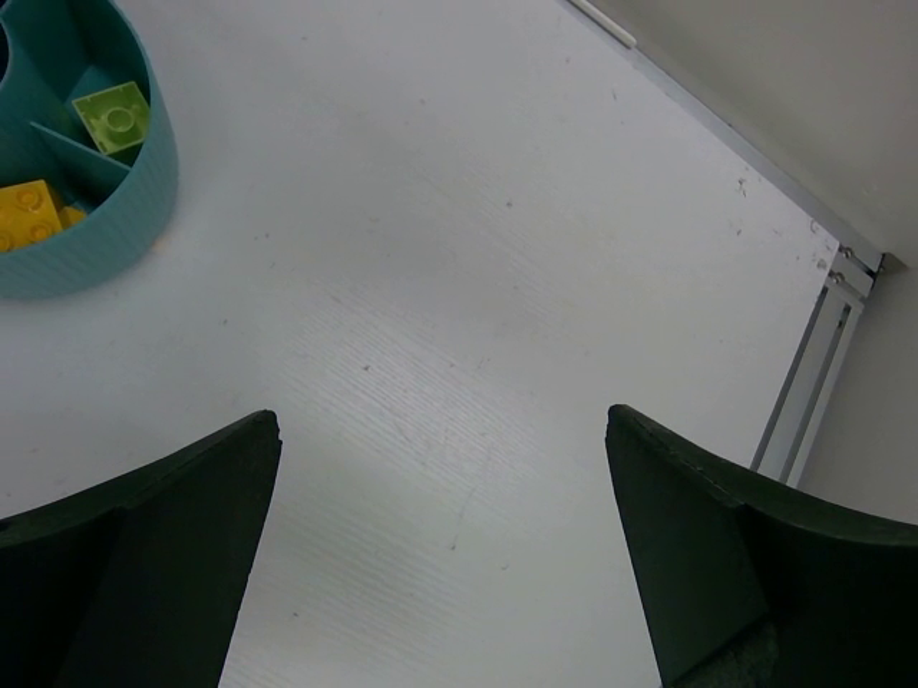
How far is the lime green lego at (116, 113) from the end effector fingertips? The fingertips are 25.9 centimeters from the lime green lego at (116, 113).
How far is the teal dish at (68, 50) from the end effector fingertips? The fingertips are 29.5 centimeters from the teal dish at (68, 50).
